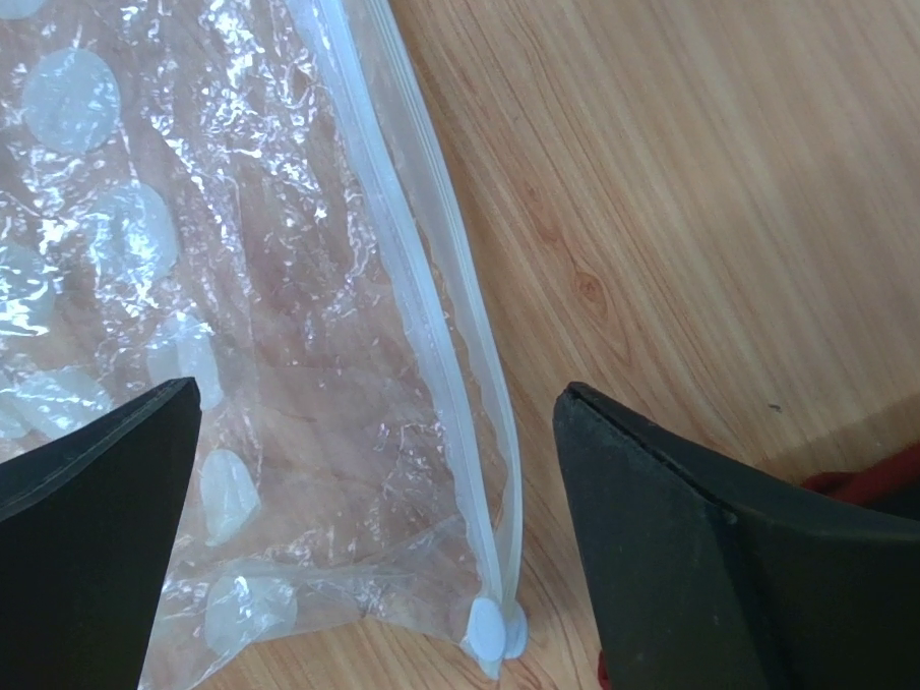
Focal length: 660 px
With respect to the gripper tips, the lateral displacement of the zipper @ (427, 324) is 0.015 m right.
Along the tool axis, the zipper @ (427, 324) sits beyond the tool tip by 0.033 m.
